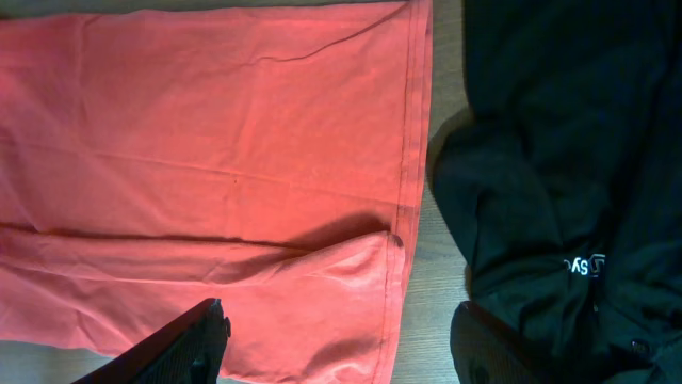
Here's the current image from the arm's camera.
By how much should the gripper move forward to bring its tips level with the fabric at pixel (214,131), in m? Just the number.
0.250
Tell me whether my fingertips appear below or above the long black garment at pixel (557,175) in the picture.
below
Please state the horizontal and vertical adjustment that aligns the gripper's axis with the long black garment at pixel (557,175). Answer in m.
0.173 to the right and 0.030 down
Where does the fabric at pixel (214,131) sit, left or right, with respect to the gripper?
left
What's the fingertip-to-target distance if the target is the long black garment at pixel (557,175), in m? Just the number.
0.252
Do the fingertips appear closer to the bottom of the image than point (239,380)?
no
